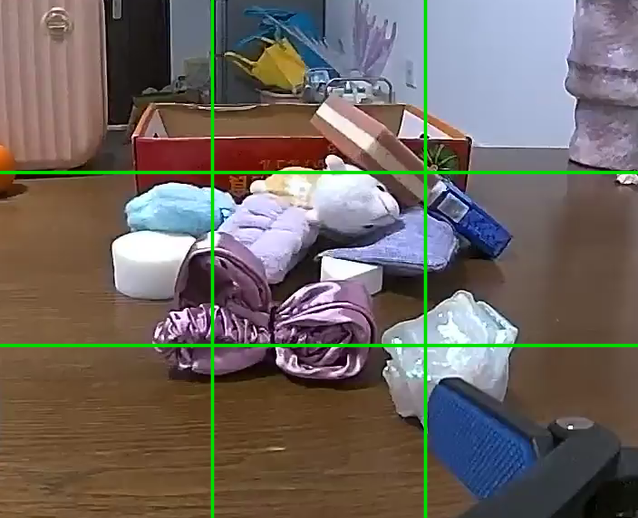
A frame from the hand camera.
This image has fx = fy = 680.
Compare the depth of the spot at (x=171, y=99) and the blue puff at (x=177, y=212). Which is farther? the spot at (x=171, y=99)
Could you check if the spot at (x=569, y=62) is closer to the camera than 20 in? no
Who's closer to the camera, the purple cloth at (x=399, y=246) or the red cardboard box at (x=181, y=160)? the purple cloth
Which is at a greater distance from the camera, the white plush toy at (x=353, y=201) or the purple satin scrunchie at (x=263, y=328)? the white plush toy
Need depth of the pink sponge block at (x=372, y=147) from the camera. 18.7 in
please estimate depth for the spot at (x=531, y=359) 15.5 in
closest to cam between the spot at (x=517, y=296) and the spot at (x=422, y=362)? the spot at (x=422, y=362)
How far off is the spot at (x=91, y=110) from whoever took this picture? 28.2 in
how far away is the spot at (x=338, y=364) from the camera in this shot 14.2 in
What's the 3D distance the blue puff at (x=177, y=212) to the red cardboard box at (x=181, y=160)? 6.1 in
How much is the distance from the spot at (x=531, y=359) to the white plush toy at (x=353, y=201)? 6.4 in
